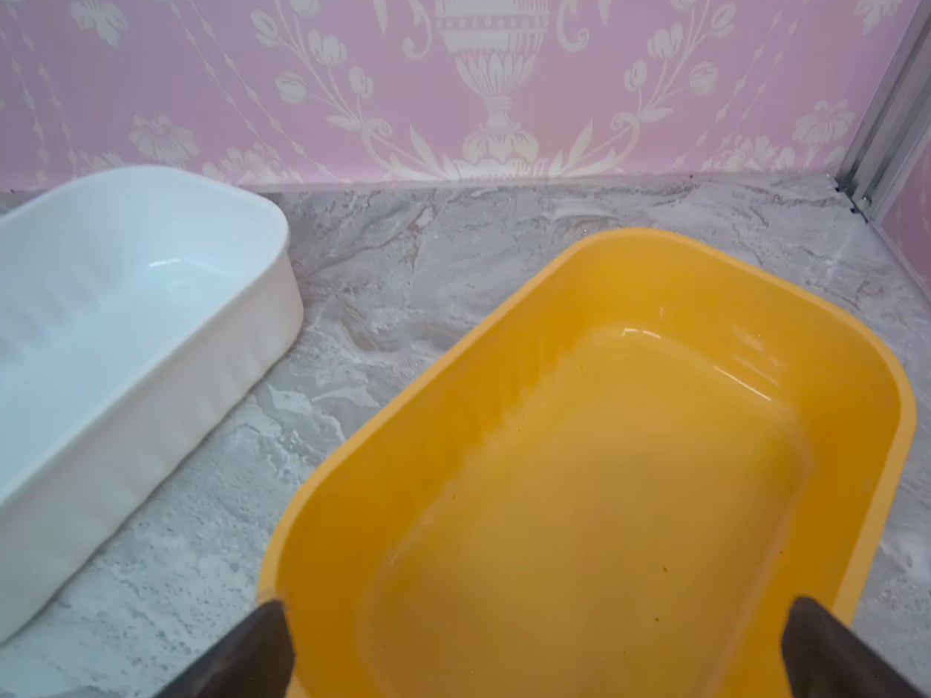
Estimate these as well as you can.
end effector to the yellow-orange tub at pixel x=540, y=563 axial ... 0.092 m
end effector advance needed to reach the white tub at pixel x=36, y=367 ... 0.195 m
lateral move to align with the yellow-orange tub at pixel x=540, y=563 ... right: 0.005 m
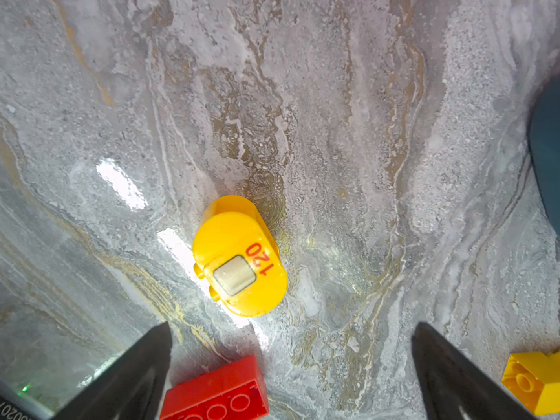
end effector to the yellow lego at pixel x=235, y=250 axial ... 0.052 m
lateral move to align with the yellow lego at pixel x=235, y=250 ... left: 0.029 m
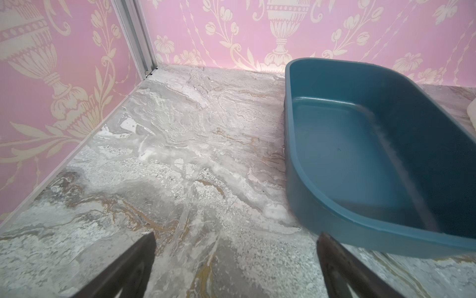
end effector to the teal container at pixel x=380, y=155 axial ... 0.125 m
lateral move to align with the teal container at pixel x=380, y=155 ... right: 0.191 m
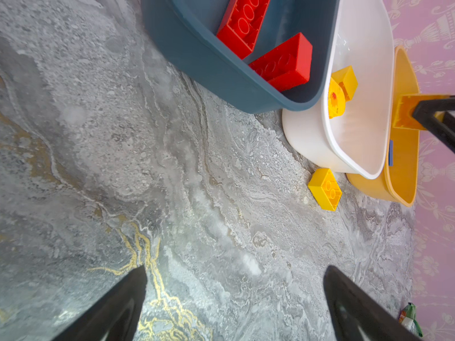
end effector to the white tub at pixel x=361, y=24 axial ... 0.299 m
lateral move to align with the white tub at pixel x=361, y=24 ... right: 0.203 m
